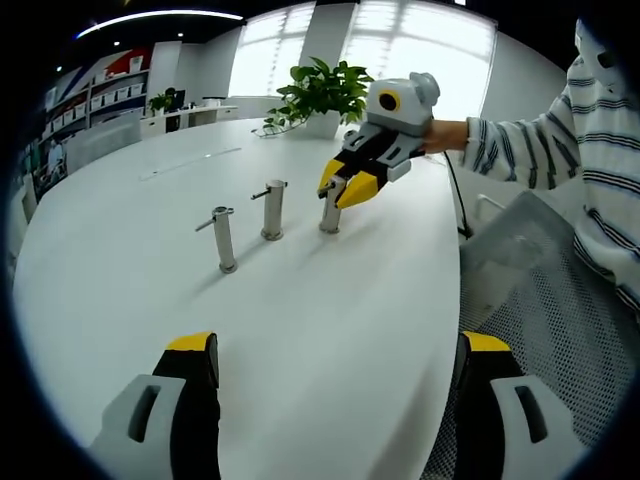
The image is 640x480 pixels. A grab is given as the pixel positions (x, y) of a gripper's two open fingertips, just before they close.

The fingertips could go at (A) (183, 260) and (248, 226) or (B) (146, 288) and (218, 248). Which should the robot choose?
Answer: A

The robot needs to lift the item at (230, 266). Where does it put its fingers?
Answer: [[206, 238], [239, 244]]

